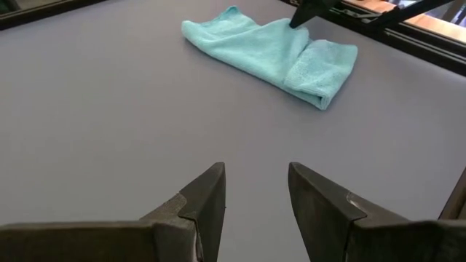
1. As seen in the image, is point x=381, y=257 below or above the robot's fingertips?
Below.
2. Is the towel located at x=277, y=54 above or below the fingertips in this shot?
Above.
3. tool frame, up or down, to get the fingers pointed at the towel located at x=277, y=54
Up.
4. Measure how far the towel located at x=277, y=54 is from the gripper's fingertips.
34.2 cm.
